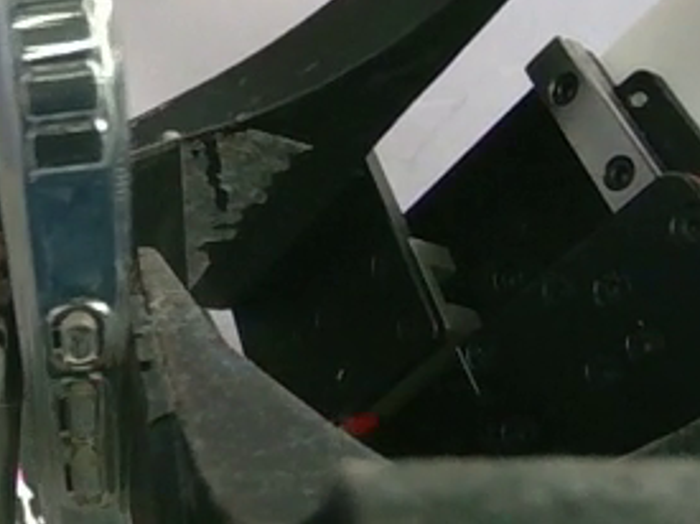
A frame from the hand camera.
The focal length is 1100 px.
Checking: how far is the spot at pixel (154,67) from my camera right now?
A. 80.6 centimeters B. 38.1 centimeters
A. 80.6 centimeters
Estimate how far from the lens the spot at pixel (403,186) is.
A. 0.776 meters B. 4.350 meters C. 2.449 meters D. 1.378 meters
A. 0.776 meters
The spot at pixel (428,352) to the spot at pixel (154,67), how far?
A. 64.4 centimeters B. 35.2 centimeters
A. 64.4 centimeters
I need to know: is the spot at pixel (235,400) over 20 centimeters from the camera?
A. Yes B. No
B. No
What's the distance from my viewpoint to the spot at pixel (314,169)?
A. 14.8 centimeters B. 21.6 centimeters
B. 21.6 centimeters
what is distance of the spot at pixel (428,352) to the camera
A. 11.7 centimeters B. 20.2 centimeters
B. 20.2 centimeters
